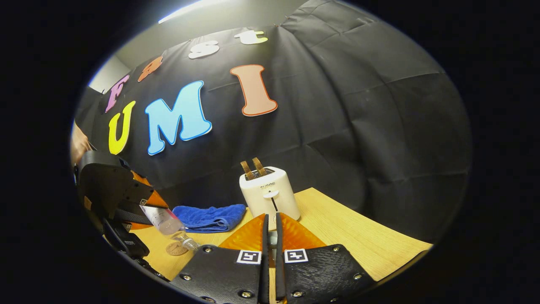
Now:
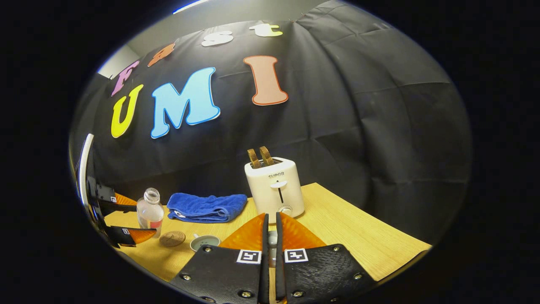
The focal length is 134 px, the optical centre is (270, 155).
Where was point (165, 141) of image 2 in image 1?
[162, 157]
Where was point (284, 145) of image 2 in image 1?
[277, 154]
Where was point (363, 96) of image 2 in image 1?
[351, 97]
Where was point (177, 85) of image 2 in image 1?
[168, 100]
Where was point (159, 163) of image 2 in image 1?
[159, 178]
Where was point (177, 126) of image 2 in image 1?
[172, 142]
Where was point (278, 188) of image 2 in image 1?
[271, 198]
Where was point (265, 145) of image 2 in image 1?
[258, 156]
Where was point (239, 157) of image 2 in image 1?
[234, 169]
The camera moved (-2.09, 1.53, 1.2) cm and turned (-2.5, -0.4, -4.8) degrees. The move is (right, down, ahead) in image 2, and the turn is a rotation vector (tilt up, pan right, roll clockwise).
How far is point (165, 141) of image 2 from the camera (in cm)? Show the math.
In image 1: (162, 157)
Lens distortion: too large to triangulate
Depth by eye: about 43.8 cm
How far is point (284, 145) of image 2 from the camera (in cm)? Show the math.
In image 1: (277, 154)
Lens distortion: small
With the camera's turn undone = (277, 154) rotated by (2.5, 0.4, 4.8) degrees = (278, 149)
Disparity in x = 278 - 284 = -6 px, too small to triangulate
Depth by eye: about 53.7 cm
